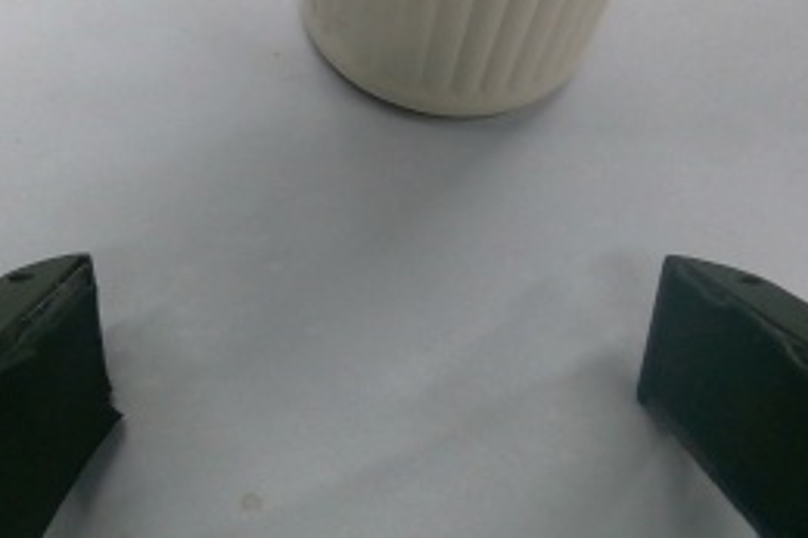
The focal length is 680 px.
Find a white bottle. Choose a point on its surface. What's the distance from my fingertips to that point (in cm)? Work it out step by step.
Where the fingertips would meet: at (393, 314), depth ≈ 11.2 cm
White bottle: at (455, 13), depth ≈ 10.5 cm
Forward = object depth − fingertip depth = 10.5 − 11.2 = -0.7 cm
Right of the fingertips ≈ 0.9 cm
Down from the fingertips ≈ -4.7 cm
Distance = √(forward² + right² + down²) = √((-0.7)² + 0.9² + (-4.7)²) = 4.8 cm
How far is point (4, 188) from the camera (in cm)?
11.6
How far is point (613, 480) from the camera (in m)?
0.099
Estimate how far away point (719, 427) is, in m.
0.080
